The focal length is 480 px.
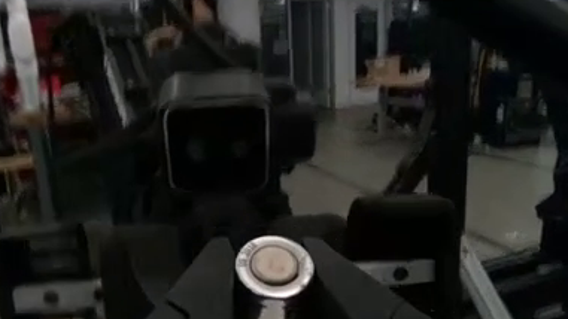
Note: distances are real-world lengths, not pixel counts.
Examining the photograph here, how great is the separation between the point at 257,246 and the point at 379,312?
0.098 feet

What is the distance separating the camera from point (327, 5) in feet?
18.307

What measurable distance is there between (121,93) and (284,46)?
211.85 inches

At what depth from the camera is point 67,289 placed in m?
0.186

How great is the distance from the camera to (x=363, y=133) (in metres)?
5.519

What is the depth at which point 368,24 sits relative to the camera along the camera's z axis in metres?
5.666

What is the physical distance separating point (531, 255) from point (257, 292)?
2.498 ft

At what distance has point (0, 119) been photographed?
7.726ft

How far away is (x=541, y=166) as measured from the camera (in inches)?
187.95

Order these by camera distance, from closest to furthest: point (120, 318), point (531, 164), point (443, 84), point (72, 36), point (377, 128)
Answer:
point (120, 318)
point (72, 36)
point (443, 84)
point (531, 164)
point (377, 128)

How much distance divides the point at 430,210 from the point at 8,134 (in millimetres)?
2690

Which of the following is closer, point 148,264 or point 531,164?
point 148,264

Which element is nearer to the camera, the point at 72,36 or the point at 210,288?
the point at 210,288

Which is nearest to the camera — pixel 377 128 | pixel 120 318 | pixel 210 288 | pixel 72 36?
pixel 210 288

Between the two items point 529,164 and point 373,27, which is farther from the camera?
point 373,27

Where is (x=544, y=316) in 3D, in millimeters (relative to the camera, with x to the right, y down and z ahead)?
(340, 208, 674)

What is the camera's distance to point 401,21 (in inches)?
222.48

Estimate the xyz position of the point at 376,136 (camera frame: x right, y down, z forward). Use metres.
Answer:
(0.970, -0.242, 5.379)

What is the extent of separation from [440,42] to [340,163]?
4161 millimetres

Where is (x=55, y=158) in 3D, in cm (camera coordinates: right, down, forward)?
(-120.5, -0.5, 242.0)

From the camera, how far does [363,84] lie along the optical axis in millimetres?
5710

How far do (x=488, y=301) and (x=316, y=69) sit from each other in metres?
5.304

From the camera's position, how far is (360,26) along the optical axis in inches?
223.00
